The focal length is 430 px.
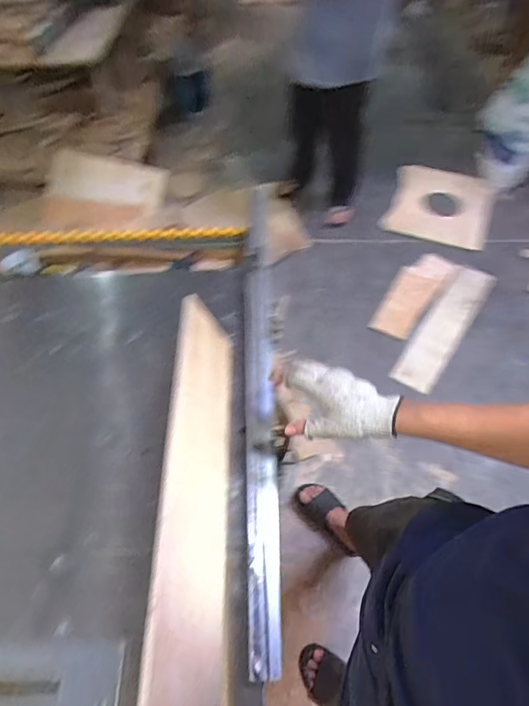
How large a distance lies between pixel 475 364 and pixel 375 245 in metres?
0.632

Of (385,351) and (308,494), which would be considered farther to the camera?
(385,351)

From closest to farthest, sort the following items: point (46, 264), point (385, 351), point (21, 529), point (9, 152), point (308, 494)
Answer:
point (21, 529), point (46, 264), point (308, 494), point (385, 351), point (9, 152)

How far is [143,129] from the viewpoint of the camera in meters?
2.032

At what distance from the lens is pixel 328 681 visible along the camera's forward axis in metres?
1.072

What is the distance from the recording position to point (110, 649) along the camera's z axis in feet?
1.904

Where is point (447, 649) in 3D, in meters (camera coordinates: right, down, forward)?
(0.136, 0.220, 0.317)

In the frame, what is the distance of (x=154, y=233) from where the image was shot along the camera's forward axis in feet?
3.353

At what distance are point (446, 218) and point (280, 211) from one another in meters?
0.706

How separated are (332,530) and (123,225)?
1.499 meters

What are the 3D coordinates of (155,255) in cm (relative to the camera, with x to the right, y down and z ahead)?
(-26.0, -23.3, 102.0)

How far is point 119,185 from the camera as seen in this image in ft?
6.464

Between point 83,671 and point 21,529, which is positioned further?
point 21,529

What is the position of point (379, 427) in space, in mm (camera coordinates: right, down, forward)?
(142, 93, 528)

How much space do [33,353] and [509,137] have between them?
1.838 m

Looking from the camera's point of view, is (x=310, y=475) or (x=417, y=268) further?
(x=417, y=268)

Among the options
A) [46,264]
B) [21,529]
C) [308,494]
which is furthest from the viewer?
[308,494]

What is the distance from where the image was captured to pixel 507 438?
1.497 ft

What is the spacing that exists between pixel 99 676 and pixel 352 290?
143.7 centimetres

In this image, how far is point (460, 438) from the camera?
0.486 m

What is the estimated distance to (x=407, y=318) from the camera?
5.340 ft

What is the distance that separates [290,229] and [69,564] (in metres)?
1.489

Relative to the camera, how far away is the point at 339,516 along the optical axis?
122.4cm
